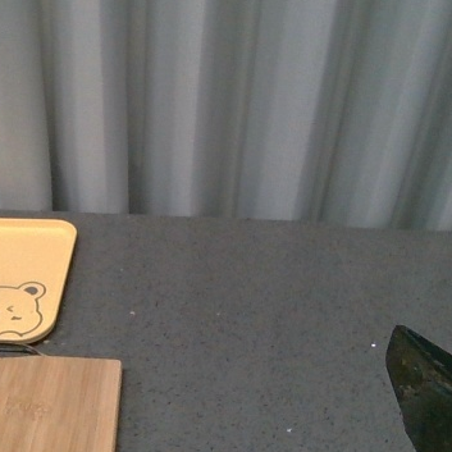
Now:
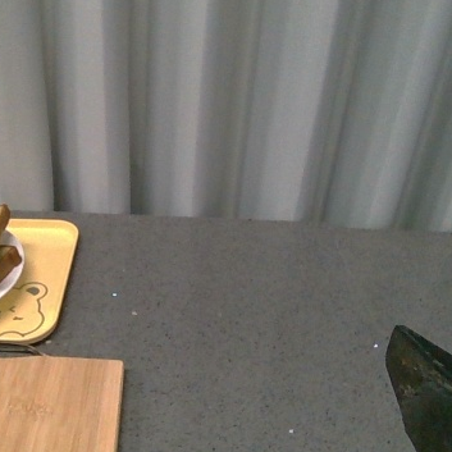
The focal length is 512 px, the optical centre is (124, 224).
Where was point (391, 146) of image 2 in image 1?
[389, 145]
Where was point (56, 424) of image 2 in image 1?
[54, 423]
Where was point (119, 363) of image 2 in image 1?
[117, 362]
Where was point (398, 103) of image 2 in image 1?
[396, 102]
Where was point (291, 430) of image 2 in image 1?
[289, 430]
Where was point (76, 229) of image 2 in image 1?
[74, 229]
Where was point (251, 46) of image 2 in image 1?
[249, 46]
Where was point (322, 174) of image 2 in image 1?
[320, 174]
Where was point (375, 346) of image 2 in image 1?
[373, 345]
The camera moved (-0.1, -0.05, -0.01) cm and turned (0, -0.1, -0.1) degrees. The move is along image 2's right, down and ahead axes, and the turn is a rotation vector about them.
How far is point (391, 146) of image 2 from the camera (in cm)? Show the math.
Match in image 1: (389, 145)
Lens distortion: small
Without the rotation = (389, 145) rotated by (0, 0.1, 0.1) degrees = (390, 145)
Disparity in x = 390 - 391 = -1 px, too small to triangulate
Depth by eye ≈ 64.9 cm
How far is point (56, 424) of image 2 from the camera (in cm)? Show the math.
Match in image 1: (54, 423)
Lens distortion: small
Without the rotation = (54, 423) rotated by (0, 0.1, 0.1) degrees = (55, 423)
Disparity in x = 55 - 56 = -1 px, too small to triangulate
Depth by eye ≈ 40.0 cm
